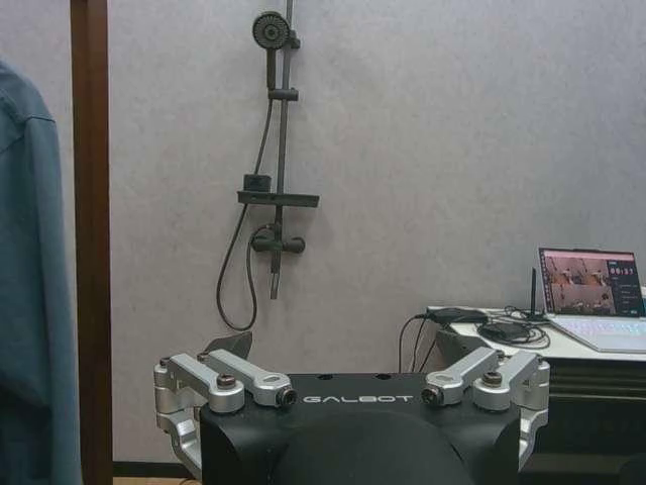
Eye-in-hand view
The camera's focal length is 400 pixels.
Input: how far is the surface at (x=152, y=18) from the surface at (x=250, y=90) in real life
Give it in cm. No need to be exact. Reply in plain English.
Output: I get 41 cm.
Input: Tell me the distance from the camera to the surface at (x=120, y=377). Give it in cm. No need to be exact. Reply in plain English.
Output: Somewhere near 148 cm.
Input: The surface at (x=385, y=155) is less than 300 cm from camera, true?
Output: Yes
Input: i need the depth for the surface at (x=219, y=74)
Give it in cm. No need to be exact. Reply in plain English.
Output: Close to 140 cm.
